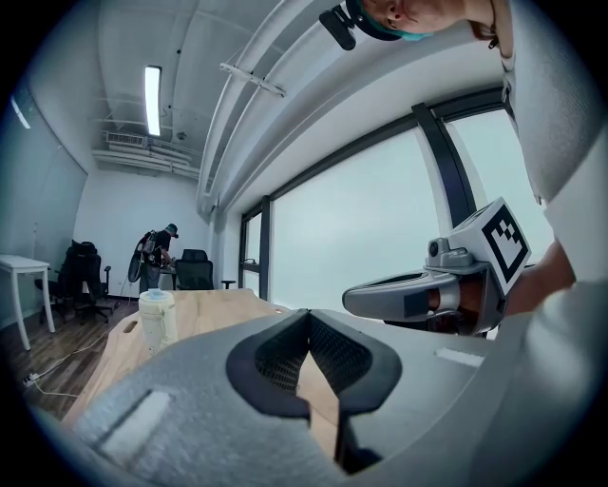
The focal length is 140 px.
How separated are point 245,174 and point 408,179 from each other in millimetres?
1642

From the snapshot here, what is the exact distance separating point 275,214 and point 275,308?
114.4 cm

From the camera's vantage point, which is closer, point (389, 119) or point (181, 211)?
point (389, 119)

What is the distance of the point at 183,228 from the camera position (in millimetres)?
2508

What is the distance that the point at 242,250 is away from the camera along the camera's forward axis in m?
2.279

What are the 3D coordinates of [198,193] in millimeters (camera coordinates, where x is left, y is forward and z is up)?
(1761, 1952, 736)

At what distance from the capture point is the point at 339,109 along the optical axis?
1.975 ft

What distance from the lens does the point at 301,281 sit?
1.184m

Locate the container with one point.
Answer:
[158, 320]

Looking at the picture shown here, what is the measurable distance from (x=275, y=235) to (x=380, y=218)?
44.34 inches

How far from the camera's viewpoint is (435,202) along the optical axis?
1.739 ft

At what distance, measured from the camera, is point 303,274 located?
117.6cm

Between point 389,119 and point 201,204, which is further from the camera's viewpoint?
point 201,204

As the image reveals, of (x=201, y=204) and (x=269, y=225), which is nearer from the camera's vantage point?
(x=269, y=225)

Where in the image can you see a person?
(158, 251)

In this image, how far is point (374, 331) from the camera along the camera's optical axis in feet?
0.207

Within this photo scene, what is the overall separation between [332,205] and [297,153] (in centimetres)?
47.5

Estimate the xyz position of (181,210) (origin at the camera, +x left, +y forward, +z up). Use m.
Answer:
(2.690, 2.498, 0.608)

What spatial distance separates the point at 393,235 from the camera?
68.5cm
